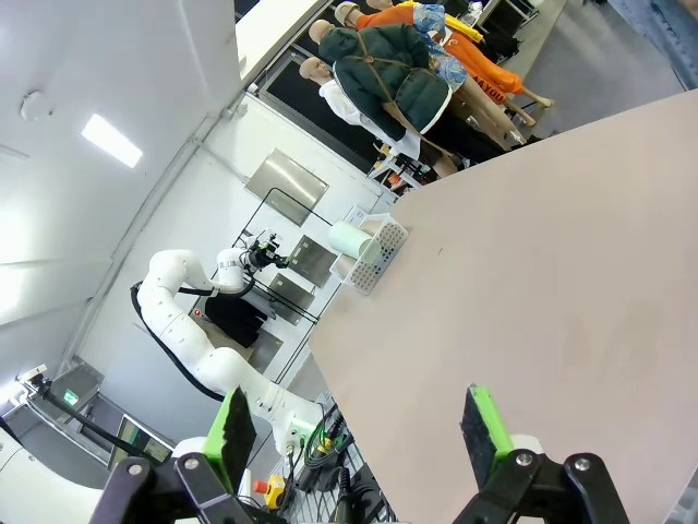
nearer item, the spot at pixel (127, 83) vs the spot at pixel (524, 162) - the spot at pixel (524, 162)
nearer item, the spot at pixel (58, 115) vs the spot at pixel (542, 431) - the spot at pixel (542, 431)
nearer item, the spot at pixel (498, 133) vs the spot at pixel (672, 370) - the spot at pixel (672, 370)
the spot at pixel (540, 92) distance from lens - 2.98 m
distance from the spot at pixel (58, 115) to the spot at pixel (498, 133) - 2.79 m
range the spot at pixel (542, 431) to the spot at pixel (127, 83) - 2.95 m
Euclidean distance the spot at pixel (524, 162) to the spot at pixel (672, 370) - 0.50 m
